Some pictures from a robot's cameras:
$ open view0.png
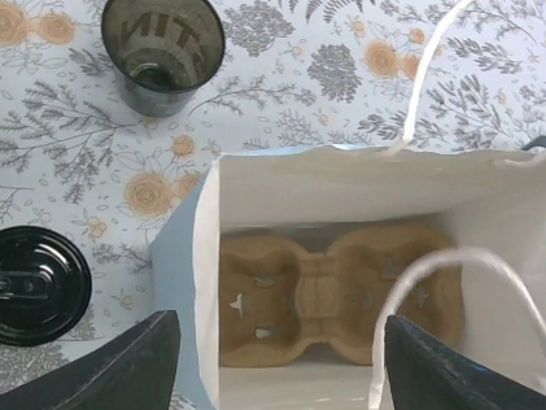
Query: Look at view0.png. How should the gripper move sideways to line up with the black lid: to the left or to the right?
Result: left
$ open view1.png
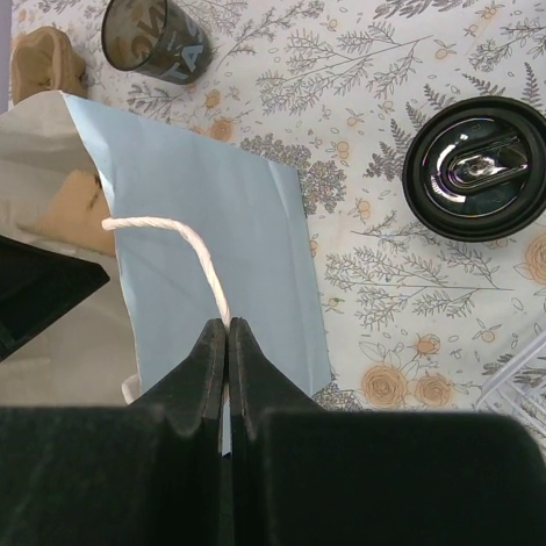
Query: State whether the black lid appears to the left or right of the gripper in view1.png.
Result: right
